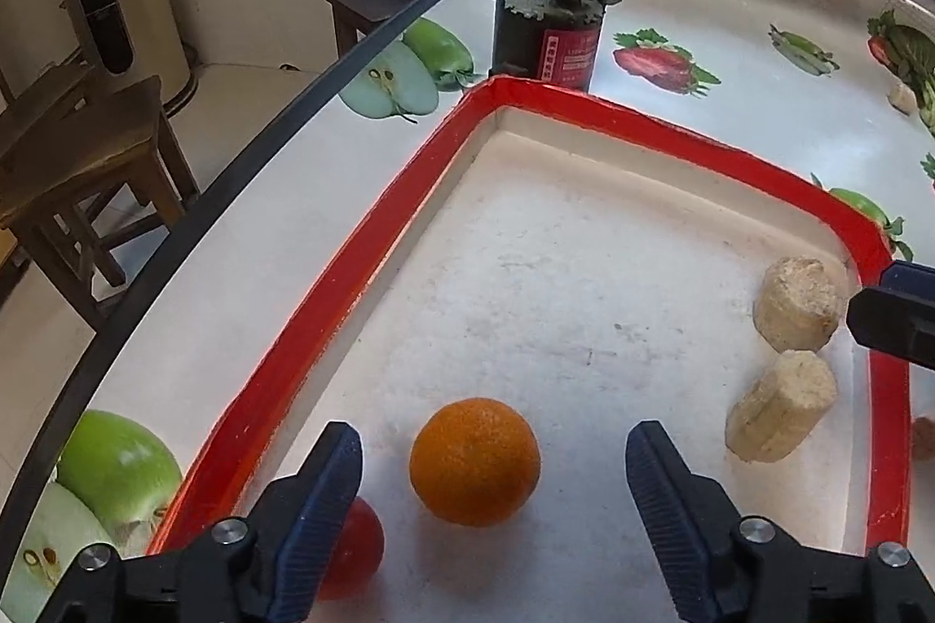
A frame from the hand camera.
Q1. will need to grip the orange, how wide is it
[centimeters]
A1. 3.5 centimetres.

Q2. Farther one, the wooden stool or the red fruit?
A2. The wooden stool.

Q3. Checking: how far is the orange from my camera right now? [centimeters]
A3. 12.1 centimetres.

